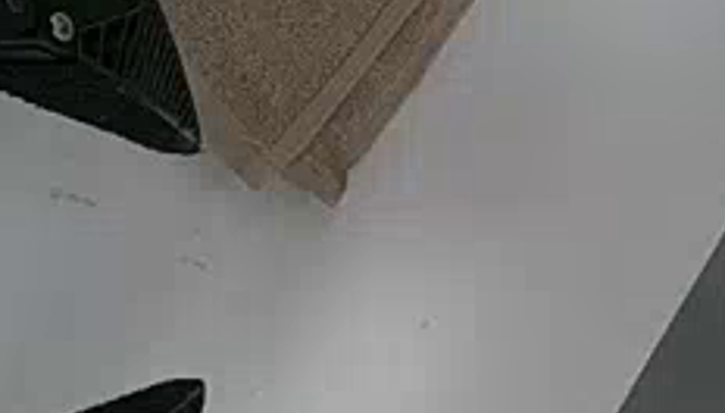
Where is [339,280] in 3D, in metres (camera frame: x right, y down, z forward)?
(-0.010, 0.033, 0.301)

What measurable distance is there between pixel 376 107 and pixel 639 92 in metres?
0.153

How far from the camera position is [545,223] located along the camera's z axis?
337 mm

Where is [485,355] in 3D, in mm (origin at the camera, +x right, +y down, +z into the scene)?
(64, 76, 341)

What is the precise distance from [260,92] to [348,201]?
2.42 inches

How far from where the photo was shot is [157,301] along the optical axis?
0.274 meters

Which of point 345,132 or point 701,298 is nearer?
point 345,132

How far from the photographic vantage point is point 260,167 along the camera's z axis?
263 millimetres

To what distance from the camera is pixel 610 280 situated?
363mm

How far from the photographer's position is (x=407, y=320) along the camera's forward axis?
0.319 metres

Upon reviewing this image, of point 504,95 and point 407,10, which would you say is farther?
point 504,95

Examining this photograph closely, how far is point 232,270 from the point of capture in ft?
0.925

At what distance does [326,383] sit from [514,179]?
13.1 cm

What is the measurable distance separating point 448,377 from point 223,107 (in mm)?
172

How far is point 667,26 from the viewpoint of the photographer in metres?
0.340

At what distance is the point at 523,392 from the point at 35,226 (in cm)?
24.5

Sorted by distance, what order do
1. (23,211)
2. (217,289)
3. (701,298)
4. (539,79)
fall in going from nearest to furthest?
(23,211) < (217,289) < (539,79) < (701,298)

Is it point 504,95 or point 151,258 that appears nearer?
point 151,258

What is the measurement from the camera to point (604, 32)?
326mm

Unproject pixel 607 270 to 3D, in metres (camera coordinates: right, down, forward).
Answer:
(0.136, 0.035, 0.361)

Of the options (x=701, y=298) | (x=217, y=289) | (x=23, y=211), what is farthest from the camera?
(x=701, y=298)

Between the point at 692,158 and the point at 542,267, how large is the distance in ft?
0.371

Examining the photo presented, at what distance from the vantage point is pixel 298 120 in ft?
0.871
